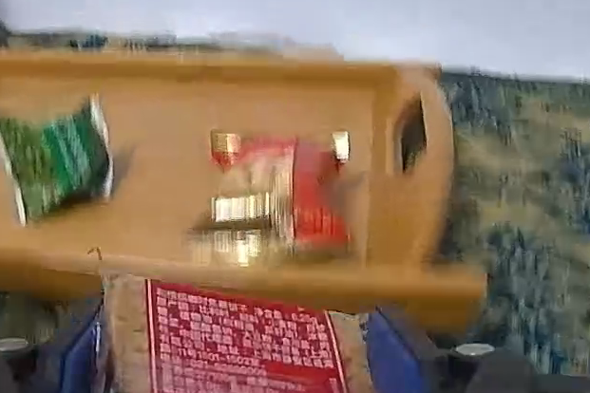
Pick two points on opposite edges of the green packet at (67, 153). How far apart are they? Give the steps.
Actual span ≈ 5.0 cm
Endpoints: (6, 169), (107, 144)
Span in the image = √((107 − 6)² + (169 − 144)²) = 104 px
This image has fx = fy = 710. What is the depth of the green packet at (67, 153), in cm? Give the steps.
Distance = focal length × actual span / span in the image = 710 × 5.0 / 104 = 34.1 cm
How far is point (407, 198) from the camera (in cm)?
28.9
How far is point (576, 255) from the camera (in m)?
0.287
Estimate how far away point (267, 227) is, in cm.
26.0
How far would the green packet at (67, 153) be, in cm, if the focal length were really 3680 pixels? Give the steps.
Distance = focal length × actual span / span in the image = 3680 × 5.0 / 104 = 176.9 cm
